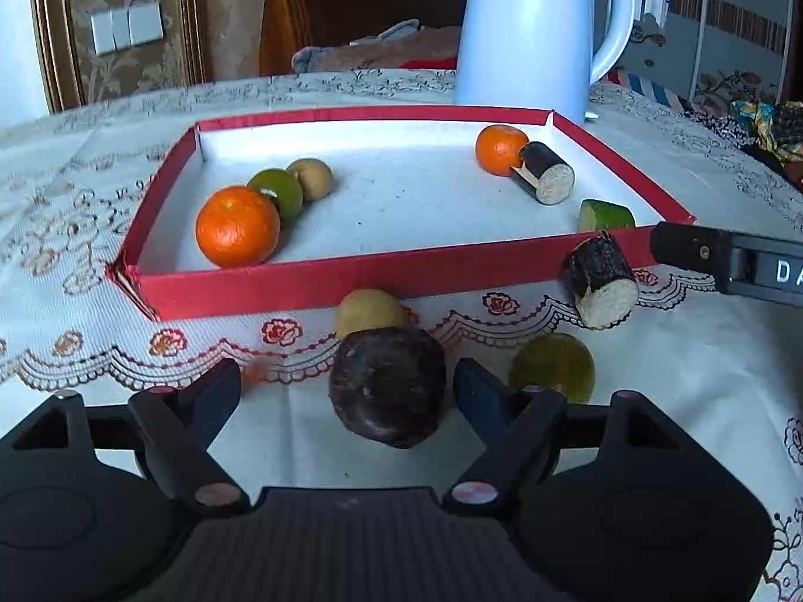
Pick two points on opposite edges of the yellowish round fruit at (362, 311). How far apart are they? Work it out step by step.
Real size: about 2.6 cm
Opposite edges: (336, 317), (400, 303)
Apparent size = sqrt((400 - 336)^2 + (317 - 303)^2) = 66 px
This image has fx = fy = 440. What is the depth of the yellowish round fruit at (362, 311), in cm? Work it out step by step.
Depth = focal length * real size / apparent size = 440 * 2.6 / 66 = 17.3 cm
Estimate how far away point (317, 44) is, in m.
1.17
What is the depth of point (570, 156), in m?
0.34
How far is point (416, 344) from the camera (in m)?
0.14
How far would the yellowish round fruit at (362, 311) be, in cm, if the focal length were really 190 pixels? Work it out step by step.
Depth = focal length * real size / apparent size = 190 * 2.6 / 66 = 7.5 cm
